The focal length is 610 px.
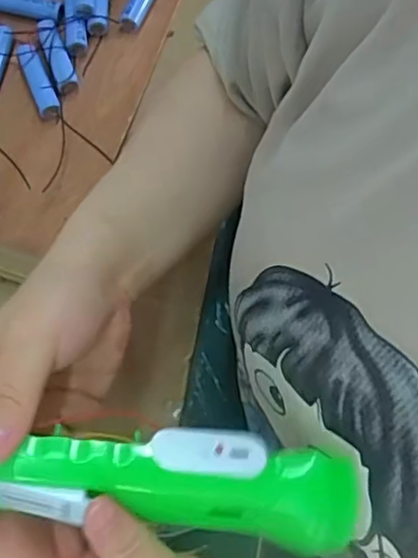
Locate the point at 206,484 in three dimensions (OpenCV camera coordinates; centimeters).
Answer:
(-0.2, 8.5, 26.3)

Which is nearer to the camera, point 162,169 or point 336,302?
point 336,302

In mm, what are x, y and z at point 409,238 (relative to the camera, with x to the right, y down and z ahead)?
(72, -15, 232)

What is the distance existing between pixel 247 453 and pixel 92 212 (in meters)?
0.144

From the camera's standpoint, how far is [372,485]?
0.918 ft

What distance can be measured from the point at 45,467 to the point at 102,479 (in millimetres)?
24

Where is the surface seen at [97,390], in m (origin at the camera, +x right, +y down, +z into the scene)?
(-0.058, 0.057, 0.313)

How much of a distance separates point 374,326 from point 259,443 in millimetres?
71

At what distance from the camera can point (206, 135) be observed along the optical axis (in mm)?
376

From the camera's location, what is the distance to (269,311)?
302 millimetres

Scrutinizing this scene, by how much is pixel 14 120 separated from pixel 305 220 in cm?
31.2

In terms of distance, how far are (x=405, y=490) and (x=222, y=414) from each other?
0.194 m

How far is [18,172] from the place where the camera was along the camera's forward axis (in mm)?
475

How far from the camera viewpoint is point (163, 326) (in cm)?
46.9

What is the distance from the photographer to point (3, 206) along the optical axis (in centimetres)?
46.6

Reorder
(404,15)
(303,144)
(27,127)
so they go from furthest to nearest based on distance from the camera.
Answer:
(27,127), (303,144), (404,15)

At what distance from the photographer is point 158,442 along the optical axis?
263 mm

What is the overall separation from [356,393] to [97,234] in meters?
0.144

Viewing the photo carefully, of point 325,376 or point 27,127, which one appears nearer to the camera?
point 325,376

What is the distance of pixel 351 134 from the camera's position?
0.244 metres

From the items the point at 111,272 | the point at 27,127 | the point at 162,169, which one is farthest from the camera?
the point at 27,127

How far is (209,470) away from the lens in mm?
261

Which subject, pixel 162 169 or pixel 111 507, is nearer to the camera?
pixel 111 507
